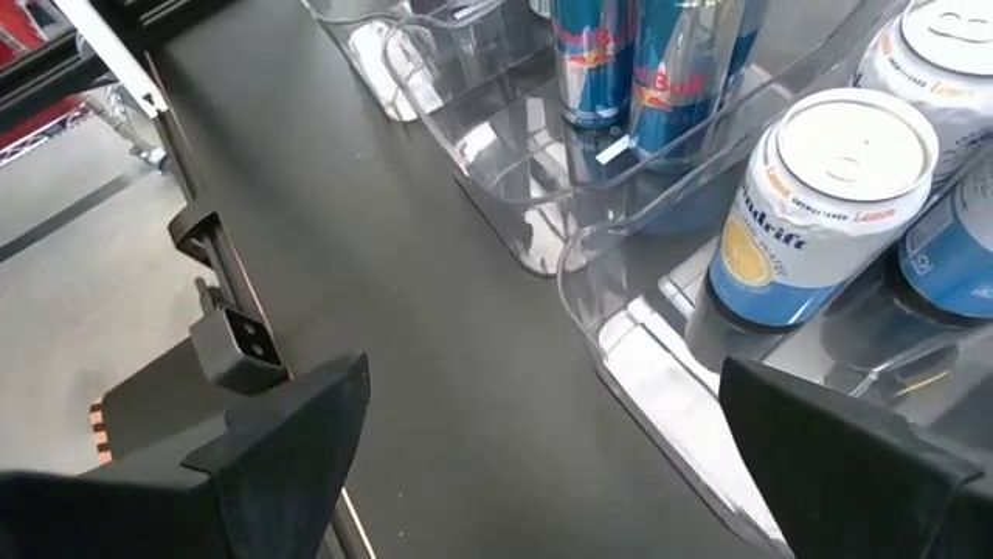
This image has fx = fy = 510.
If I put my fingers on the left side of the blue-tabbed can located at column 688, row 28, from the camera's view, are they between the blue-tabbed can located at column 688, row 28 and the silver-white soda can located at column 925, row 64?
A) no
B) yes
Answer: A) no
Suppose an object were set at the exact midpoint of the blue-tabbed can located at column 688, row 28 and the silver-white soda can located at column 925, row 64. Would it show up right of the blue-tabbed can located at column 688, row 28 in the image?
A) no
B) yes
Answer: B) yes
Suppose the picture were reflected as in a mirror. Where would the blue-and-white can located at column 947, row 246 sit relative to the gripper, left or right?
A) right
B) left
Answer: B) left
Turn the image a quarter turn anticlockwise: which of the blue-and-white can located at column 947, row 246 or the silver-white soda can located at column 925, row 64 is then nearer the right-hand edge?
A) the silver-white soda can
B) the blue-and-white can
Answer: B) the blue-and-white can
